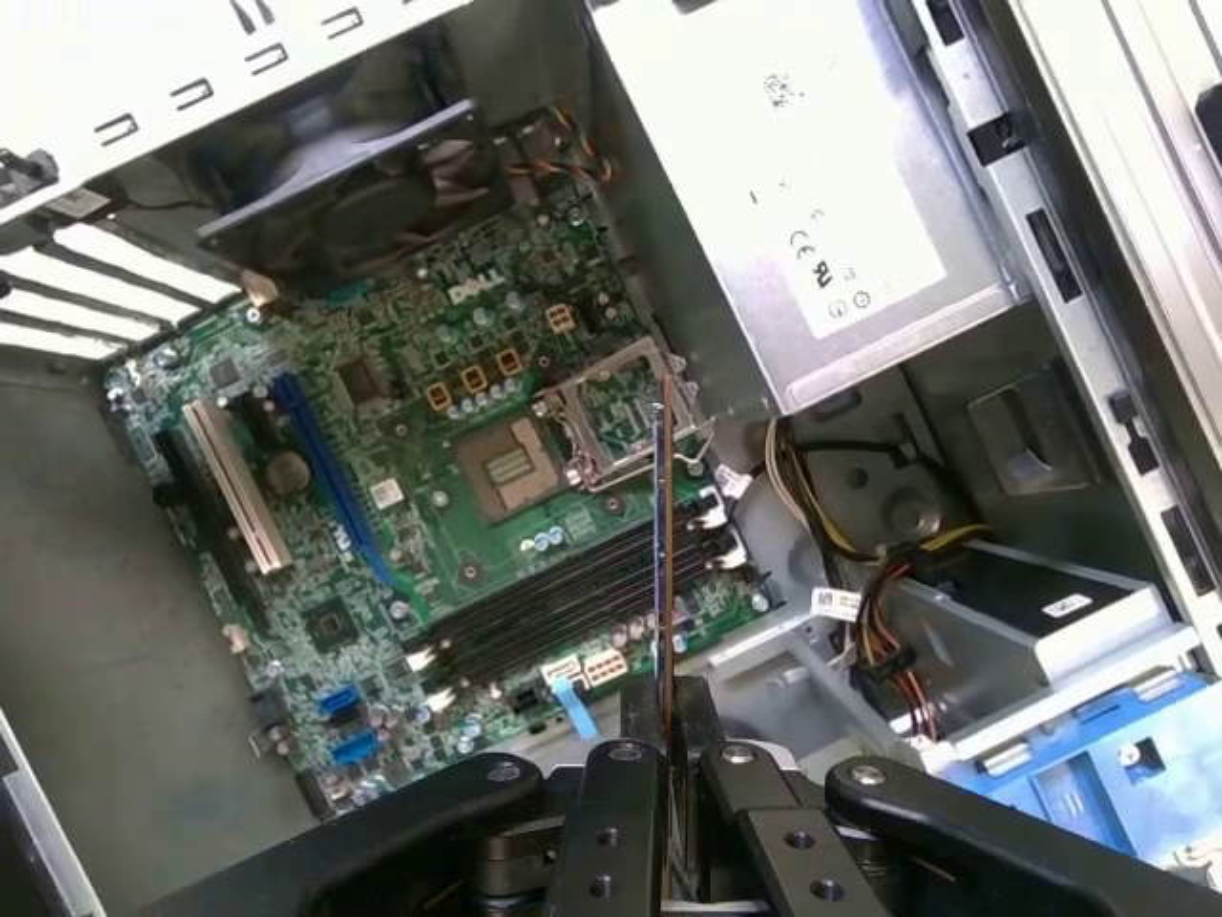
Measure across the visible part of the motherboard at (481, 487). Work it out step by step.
Actual size ≈ 24.9 cm
Opposite edges: (210, 601), (691, 400)
Apparent size = √((691 − 210)² + (601 − 400)²) = 521 px
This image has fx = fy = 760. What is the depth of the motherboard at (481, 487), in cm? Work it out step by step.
Distance from the camera = focal length × actual size / apparent size = 760 × 24.9 / 521 = 36.3 cm
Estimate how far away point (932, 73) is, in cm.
21.3
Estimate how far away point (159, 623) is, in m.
0.326
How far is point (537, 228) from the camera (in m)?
0.356
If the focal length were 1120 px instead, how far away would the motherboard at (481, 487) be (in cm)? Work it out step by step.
Distance from the camera = focal length × actual size / apparent size = 1120 × 24.9 / 521 = 53.5 cm
